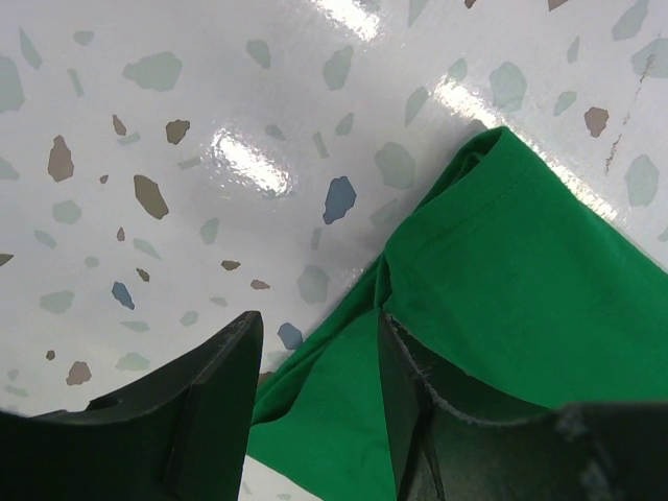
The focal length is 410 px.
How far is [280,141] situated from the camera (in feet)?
0.55

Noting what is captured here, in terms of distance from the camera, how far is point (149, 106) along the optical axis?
168 mm

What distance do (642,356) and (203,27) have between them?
0.770 feet

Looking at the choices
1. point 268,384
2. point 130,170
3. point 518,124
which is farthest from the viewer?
point 268,384

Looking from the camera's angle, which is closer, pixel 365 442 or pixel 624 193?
pixel 624 193

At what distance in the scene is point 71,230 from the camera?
19.3cm

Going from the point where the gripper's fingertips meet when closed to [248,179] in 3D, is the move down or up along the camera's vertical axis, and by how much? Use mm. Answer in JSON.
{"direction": "up", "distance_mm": 57}

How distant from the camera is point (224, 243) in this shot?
0.19 meters

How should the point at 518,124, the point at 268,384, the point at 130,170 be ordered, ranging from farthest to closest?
the point at 268,384 → the point at 130,170 → the point at 518,124

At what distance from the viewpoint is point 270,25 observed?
0.501ft

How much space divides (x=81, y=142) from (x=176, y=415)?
15.8cm

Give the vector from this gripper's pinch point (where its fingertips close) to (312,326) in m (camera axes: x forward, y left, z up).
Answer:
(0.051, 0.006, -0.011)

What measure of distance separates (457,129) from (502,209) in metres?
0.04

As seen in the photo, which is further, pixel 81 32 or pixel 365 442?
pixel 365 442

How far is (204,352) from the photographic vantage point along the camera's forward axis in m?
0.10

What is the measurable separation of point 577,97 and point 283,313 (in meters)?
0.15

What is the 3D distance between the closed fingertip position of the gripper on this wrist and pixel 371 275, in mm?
45

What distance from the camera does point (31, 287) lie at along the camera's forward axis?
8.15 inches

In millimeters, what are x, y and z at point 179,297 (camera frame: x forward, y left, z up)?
(201, 80, -22)

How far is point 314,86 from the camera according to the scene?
159 mm

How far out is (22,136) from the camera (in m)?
0.18

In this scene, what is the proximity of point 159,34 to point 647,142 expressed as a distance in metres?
0.19

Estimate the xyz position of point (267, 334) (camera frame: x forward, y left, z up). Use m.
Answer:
(0.203, 0.036, -0.040)

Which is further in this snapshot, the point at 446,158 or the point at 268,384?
the point at 268,384

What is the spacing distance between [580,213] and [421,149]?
0.225 ft

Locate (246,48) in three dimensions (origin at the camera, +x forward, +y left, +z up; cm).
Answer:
(15.6, 3.6, 8.0)

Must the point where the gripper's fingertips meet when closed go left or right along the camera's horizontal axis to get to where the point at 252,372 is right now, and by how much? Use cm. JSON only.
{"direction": "left", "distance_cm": 2.0}
